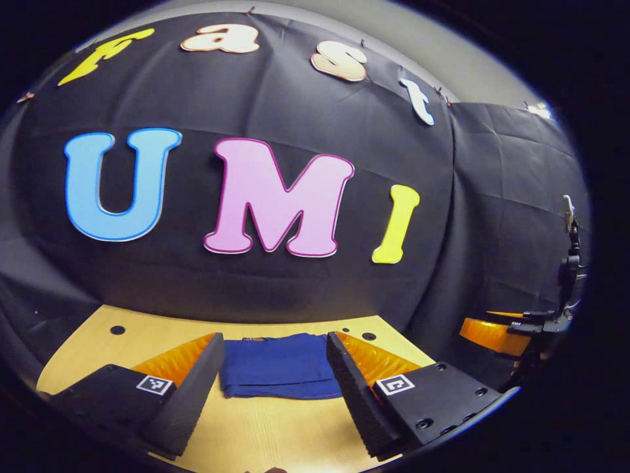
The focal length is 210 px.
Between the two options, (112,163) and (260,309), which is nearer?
(112,163)

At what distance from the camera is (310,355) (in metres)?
0.52

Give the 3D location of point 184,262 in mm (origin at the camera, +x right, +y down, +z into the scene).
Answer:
(-316, 73, 438)

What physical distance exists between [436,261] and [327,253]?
0.55 metres

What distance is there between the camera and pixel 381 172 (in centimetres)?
56.7

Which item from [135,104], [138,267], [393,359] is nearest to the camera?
[393,359]

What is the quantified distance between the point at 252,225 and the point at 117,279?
1.473 feet

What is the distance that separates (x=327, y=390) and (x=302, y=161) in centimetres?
62.2

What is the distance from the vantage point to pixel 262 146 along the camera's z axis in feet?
1.36

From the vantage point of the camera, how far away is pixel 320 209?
515 millimetres

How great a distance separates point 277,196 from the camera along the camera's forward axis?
46.2 centimetres

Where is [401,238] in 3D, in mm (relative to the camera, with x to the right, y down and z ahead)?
(292, 5, 666)

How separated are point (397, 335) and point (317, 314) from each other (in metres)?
0.34

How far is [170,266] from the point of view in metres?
0.43

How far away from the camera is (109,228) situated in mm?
315

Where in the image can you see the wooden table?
[265, 433]

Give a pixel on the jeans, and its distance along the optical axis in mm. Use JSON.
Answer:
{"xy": [279, 366], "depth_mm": 455}

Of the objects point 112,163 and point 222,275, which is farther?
point 222,275

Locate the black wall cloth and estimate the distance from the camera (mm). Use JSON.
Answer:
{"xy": [252, 288], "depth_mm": 545}

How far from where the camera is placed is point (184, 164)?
1.177 feet
